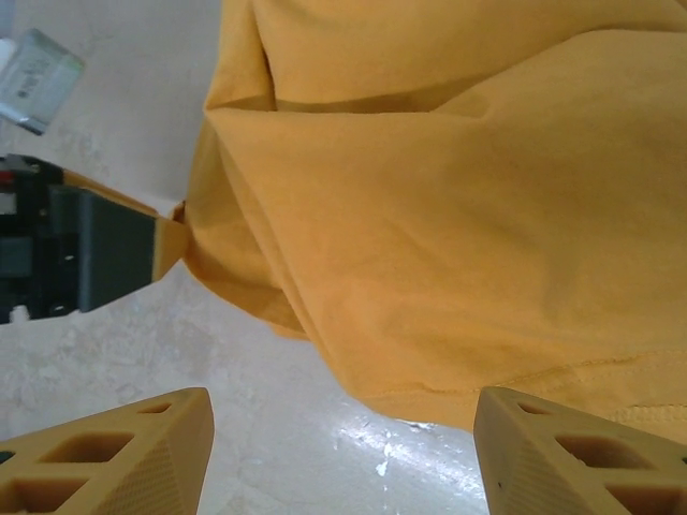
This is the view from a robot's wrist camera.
| the t-shirt at pixel 452,215 camera range (inches) | 6.2 |
| pixel 125,216 depth (from camera) (inches) | 8.1 |
| pixel 395,364 depth from viewpoint (inches) | 7.2 |
| direct distance the t-shirt at pixel 452,215–pixel 393,177 (inches) | 1.0 |
| farther one between pixel 363,92 and pixel 682,314 | pixel 363,92 |
| pixel 342,65 depth (inches) | 7.0 |
| camera depth of pixel 393,177 (inches) | 6.4 |
| camera depth of pixel 470,218 (inches) | 6.1 |
